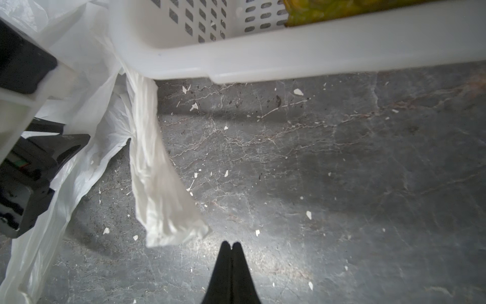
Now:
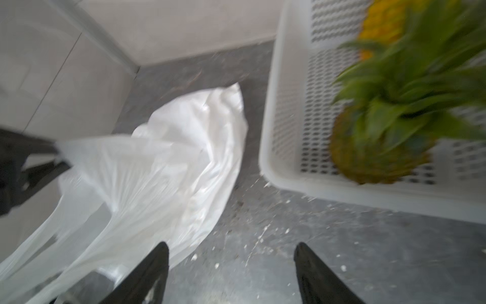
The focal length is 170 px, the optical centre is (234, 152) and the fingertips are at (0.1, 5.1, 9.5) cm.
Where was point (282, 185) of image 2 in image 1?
[158, 69]
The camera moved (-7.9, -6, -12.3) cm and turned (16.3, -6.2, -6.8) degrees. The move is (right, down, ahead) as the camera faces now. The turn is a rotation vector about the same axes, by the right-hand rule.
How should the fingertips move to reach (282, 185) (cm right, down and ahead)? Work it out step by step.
Same point in image 1: (158, 69)
Lens distortion: small
Without the rotation = (158, 69) rotated by (-16.3, 6.2, 6.8) degrees = (191, 119)
Parallax in x = 191 − 282 = -91 px
Pixels from centre = 191 − 234 = -43 px
Depth = (focal length × move right − pixels from centre × move ahead) / parallax = (170 × (-7.9) − (-43) × (-12.3)) / (-91) = (-1343 − 528.9) / (-91) = -1871.9 / (-91) = 20.6 cm
Right of the camera ≈ 5.8 cm
Down from the camera ≈ 3.7 cm
Offset = (right, down, depth) − fingertips = (5.8, 3.7, 20.6) − (0.1, 5.1, 9.5) = (5.7, -1.4, 11.1) cm
Between the fingers? no
